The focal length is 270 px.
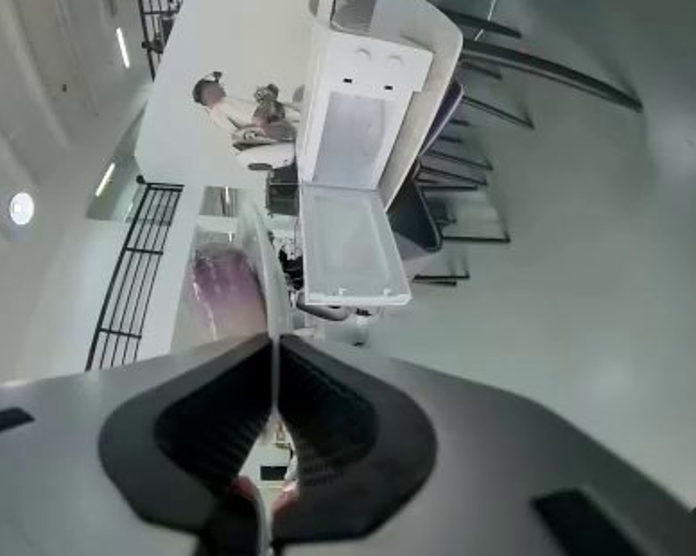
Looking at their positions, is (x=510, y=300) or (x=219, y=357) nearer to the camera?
(x=219, y=357)

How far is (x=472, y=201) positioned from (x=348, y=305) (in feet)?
3.801

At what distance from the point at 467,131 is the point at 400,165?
103.4 centimetres

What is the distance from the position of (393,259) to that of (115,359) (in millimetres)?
4385

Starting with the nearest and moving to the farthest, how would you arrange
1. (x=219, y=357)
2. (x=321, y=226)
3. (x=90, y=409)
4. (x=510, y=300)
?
(x=90, y=409) → (x=219, y=357) → (x=321, y=226) → (x=510, y=300)

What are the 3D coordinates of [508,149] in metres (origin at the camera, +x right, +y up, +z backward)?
(0.800, 0.564, -1.162)

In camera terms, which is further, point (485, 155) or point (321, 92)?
point (485, 155)

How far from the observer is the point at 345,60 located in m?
0.452

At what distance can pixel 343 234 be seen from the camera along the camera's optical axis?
704 mm

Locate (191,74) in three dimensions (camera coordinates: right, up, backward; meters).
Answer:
(-1.908, 2.525, -2.377)

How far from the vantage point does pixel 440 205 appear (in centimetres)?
165.4

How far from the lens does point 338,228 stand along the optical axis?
70.6cm

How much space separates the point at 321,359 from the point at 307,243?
1.898 ft

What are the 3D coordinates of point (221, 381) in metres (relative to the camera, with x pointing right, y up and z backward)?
(-0.037, -0.034, -0.079)

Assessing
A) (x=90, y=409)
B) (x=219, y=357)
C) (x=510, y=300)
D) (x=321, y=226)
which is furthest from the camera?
(x=510, y=300)

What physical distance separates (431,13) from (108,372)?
31.53 inches

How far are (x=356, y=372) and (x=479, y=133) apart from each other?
1633mm

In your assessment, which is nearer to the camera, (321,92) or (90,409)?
(90,409)

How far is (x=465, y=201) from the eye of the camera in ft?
4.876

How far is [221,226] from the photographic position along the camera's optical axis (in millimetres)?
4486

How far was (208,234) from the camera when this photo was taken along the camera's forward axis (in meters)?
4.434

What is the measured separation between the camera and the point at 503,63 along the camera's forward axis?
19.58 inches

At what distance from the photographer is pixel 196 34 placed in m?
1.976
